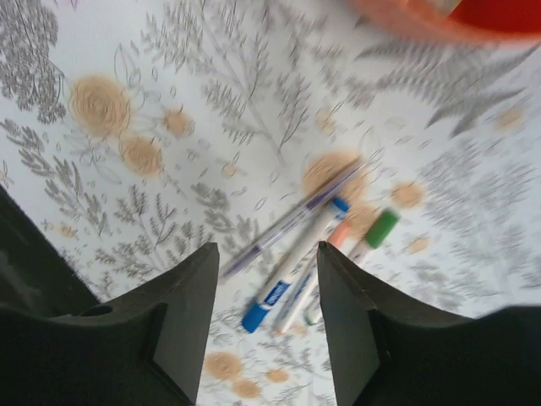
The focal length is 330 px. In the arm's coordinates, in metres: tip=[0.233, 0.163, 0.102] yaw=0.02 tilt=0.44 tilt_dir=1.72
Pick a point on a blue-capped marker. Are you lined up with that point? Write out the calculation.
Blue-capped marker: pixel (335, 211)
Spot straight below the gripper: (278, 173)
Offset right in the picture: about 0.042 m
Offset up in the picture: about -0.024 m
Picture right, in the arm's axes = (cos(yaw), sin(yaw)) = (cos(0.02), sin(0.02)) = (1.000, 0.020)
Picture up, in the arm's axes = (-sin(yaw), cos(yaw)) = (-0.020, 1.000)
Move = offset right * picture right + offset up * picture up = 0.042 * (1.000, 0.020) + (-0.024) * (-0.020, 1.000) = (0.042, -0.023) m
Target = tip + move = (0.233, 0.163) + (0.042, -0.023) = (0.275, 0.140) m
Length of the move = sqrt(0.042^2 + (-0.023)^2) = 0.048 m
Lined up (within 0.02 m)? 0.048 >= 0.02, so no
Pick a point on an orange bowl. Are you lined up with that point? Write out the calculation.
Orange bowl: pixel (404, 13)
Spot straight below the gripper: (278, 173)
Offset right in the picture: about 0.052 m
Offset up in the picture: about 0.095 m
Picture right, in the arm's axes = (cos(yaw), sin(yaw)) = (cos(0.02), sin(0.02)) = (1.000, 0.020)
Picture up, in the arm's axes = (-sin(yaw), cos(yaw)) = (-0.020, 1.000)
Move = offset right * picture right + offset up * picture up = 0.052 * (1.000, 0.020) + 0.095 * (-0.020, 1.000) = (0.050, 0.096) m
Target = tip + move = (0.233, 0.163) + (0.050, 0.096) = (0.283, 0.259) m
Length of the move = sqrt(0.050^2 + 0.096^2) = 0.108 m
Lined up (within 0.02 m)? 0.108 >= 0.02, so no
